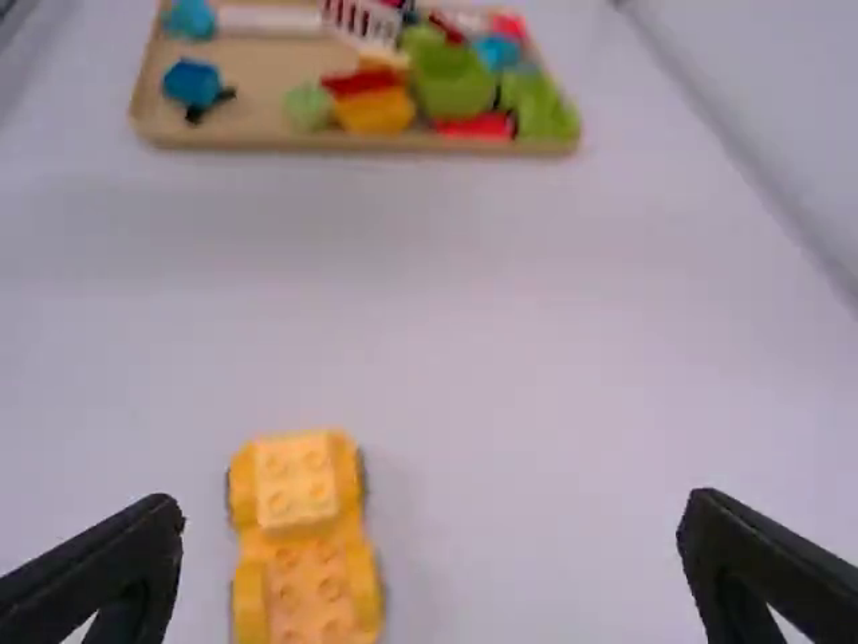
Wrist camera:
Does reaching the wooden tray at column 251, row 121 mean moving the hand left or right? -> left
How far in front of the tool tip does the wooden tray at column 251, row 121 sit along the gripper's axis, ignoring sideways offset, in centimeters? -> 38.7
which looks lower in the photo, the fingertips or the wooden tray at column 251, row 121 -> the fingertips
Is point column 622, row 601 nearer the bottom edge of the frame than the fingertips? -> yes
